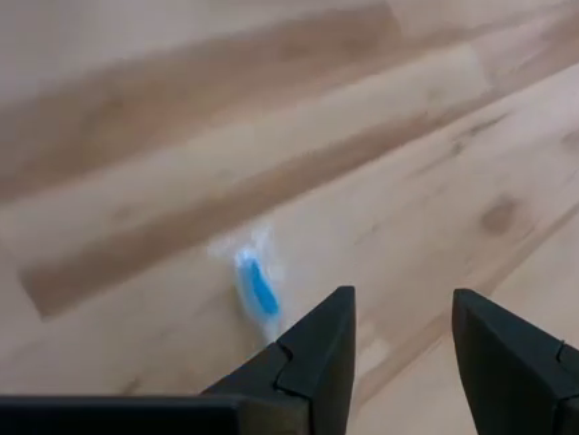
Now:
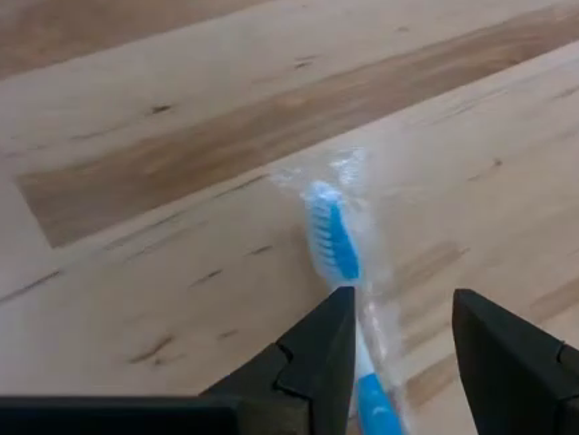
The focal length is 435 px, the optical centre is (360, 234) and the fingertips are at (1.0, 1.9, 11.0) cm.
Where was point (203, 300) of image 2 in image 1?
[162, 348]
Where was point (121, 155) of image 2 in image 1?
[95, 247]
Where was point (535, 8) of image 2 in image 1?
[381, 122]
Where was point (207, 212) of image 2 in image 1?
[162, 280]
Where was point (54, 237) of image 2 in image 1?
[44, 310]
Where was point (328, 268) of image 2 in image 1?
[256, 309]
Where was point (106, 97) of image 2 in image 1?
[85, 208]
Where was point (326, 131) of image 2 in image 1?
[245, 215]
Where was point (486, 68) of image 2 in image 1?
[353, 164]
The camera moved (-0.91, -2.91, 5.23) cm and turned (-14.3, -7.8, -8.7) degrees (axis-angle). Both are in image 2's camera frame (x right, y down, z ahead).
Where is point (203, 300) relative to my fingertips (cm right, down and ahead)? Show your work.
Match in image 1: (162, 348)
Lens distortion: small
Without the rotation = (162, 348) rotated by (14.3, 7.8, 8.7) degrees = (228, 210)
Parallax in y = 210 − 300 = -90 px
Pixels from centre = 210 − 234 = -24 px
Depth = (focal length × move down − pixels from centre × move ahead) ÷ parallax = (435 × (-2.91) − (-24) × 5.23) ÷ (-90) = (-1265.85 − (-125.52)) ÷ (-90) = -1140.33 ÷ (-90) = 12.7 cm
Right of the camera = (x − centre x) × depth ÷ focal length = (203 − 360) × 12.7 ÷ 435 = -4.6 cm
Down from the camera = (y − centre y) × depth ÷ focal length = (300 − 234) × 12.7 ÷ 435 = 1.9 cm
Offset = (right, down, depth) − fingertips = (-4.6, 1.9, 12.7) − (1.0, 1.9, 11.0) = (-5.6, 0.0, 1.7) cm
Between the fingers? no
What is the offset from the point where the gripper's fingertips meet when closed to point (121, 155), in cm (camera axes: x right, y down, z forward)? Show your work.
Match in image 1: (95, 247)
Lens distortion: small
Without the rotation = (95, 247) rotated by (14.3, 7.8, 8.7) degrees = (172, 105)
Parallax in x = 172 − 121 = 51 px
Pixels from centre = 172 − 360 = -188 px
Depth = (focal length × move right − pixels from centre × move ahead) ÷ parallax = (435 × (-0.91) − (-188) × 5.23) ÷ 51 = (-395.85 − (-983.24)) ÷ 51 = 587.39 ÷ 51 = 11.5 cm
Right of the camera = (x − centre x) × depth ÷ focal length = (121 − 360) × 11.5 ÷ 435 = -6.3 cm
Down from the camera = (y − centre y) × depth ÷ focal length = (155 − 234) × 11.5 ÷ 435 = -2.1 cm
Offset = (right, down, depth) − fingertips = (-6.3, -2.1, 11.5) − (1.0, 1.9, 11.0) = (-7.3, -4.0, 0.5) cm
Between the fingers? no
